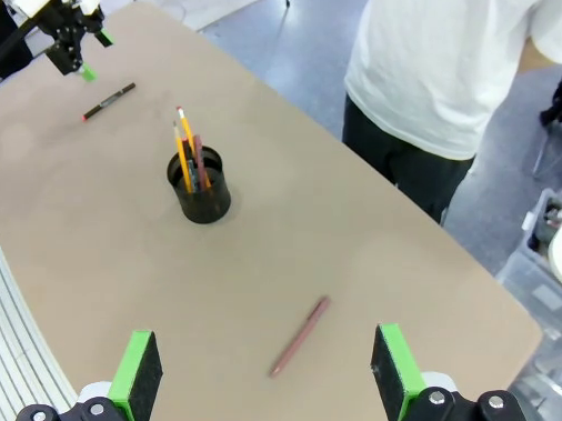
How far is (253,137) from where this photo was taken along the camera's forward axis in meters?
0.71

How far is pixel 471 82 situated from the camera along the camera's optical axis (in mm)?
632

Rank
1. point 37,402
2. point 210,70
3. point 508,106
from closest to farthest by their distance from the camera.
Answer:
point 37,402 → point 210,70 → point 508,106

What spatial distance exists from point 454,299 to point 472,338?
66mm

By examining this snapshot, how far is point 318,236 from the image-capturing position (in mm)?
619

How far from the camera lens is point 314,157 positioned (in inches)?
27.18

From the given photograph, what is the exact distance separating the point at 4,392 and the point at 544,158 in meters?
2.40

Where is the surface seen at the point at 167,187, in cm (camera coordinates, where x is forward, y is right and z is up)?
(66.6, -19.3, 4.0)

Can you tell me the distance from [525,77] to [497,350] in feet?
7.55

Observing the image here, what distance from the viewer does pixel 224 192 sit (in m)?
0.61

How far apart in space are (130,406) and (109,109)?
77.5 centimetres

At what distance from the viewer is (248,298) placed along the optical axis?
1.880 ft

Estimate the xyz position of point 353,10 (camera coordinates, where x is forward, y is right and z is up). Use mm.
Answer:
(2438, 495, 1331)

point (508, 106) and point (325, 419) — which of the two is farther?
point (508, 106)

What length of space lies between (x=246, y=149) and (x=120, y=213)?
0.24 metres

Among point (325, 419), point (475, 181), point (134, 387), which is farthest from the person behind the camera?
point (475, 181)

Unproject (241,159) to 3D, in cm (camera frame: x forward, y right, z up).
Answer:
(69.0, -6.8, 8.8)

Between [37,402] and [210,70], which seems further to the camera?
[210,70]

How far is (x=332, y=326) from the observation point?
0.55m

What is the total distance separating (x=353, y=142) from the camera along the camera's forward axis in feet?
3.28

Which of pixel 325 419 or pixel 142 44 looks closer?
pixel 325 419

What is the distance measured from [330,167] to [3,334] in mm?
733

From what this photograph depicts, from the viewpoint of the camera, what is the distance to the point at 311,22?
2.37 meters
